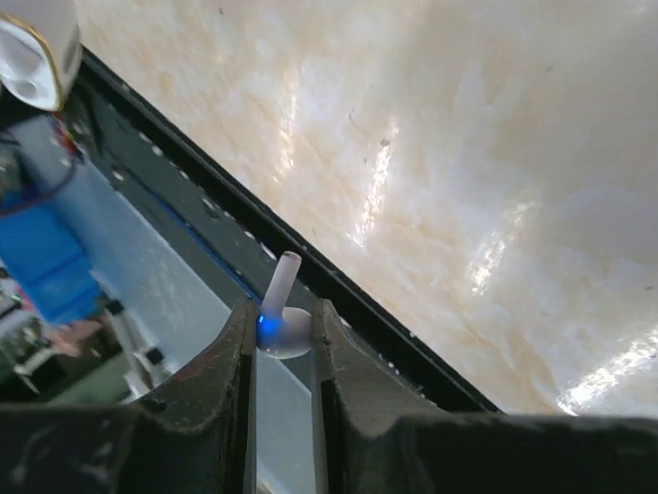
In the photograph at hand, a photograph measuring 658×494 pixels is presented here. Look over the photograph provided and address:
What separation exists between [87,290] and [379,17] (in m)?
0.921

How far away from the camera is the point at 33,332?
3173mm

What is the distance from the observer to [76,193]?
63.8 centimetres

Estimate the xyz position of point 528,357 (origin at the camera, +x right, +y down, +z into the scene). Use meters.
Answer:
(0.079, 0.044, 0.200)

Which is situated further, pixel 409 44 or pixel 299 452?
pixel 299 452

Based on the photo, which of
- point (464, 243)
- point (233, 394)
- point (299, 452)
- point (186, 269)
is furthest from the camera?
point (299, 452)

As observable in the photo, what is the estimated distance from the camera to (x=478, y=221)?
0.180 metres

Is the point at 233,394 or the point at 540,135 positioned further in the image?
the point at 540,135

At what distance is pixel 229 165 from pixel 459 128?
168 millimetres

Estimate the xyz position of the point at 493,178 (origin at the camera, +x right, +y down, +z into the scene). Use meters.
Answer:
(0.054, -0.023, 0.165)

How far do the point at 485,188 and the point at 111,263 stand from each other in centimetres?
65.9

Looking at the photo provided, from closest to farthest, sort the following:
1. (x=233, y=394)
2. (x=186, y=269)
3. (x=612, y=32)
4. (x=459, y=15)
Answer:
(x=233, y=394) < (x=612, y=32) < (x=459, y=15) < (x=186, y=269)

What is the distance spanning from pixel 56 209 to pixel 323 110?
755mm

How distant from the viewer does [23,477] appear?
0.098 ft

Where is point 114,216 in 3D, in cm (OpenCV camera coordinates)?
(-24.5, -3.4, 54.7)

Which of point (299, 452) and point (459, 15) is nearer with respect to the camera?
point (459, 15)

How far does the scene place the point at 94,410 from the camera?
3.3 centimetres

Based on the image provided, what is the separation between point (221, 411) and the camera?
0.069 m

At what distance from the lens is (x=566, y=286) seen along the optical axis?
16.7 centimetres

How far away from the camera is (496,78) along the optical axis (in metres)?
0.145

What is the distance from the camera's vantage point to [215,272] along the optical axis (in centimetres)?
39.6

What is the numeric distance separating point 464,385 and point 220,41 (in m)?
0.207

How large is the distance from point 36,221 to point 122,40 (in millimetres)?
607
